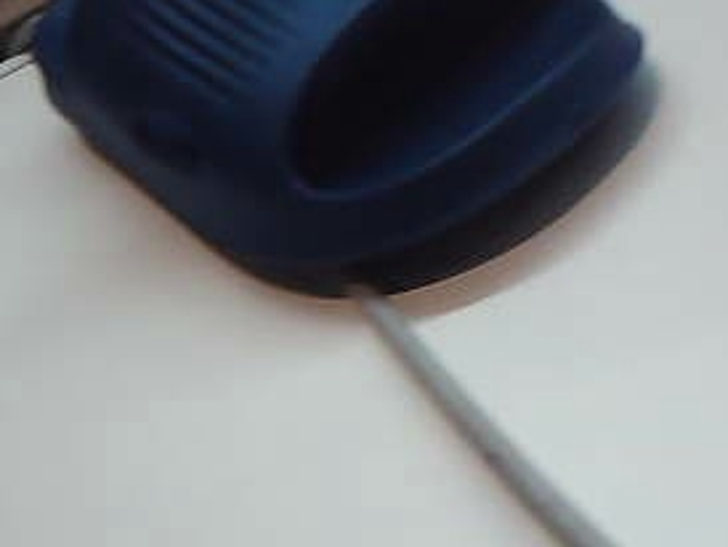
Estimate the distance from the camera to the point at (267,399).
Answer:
Approx. 0.310 meters
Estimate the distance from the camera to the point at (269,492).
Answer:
Approx. 0.285 meters
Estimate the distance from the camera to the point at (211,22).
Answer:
Approx. 0.332 meters
